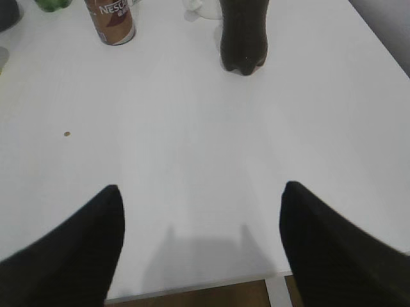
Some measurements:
[request] how far is the surface at (x=301, y=108) from the dark bottle at (x=243, y=36) in real life
[reply] 9.9 centimetres
[request] need distance the surface at (x=185, y=255) to the surface at (x=145, y=183)
[reply] 7.8 centimetres
[request] If I'm looking through this camera, how far away is the dark bottle at (x=243, y=36)?
[reply] 33.2 centimetres
[request] Depth to the surface at (x=164, y=231), please.
[reply] 26.6 centimetres
[request] The surface at (x=147, y=280) vs the surface at (x=157, y=189), which is nearer the lens?
[reply] the surface at (x=147, y=280)
[request] Camera-wise, the surface at (x=145, y=183) or the surface at (x=185, y=255), which is closer?
[reply] the surface at (x=185, y=255)
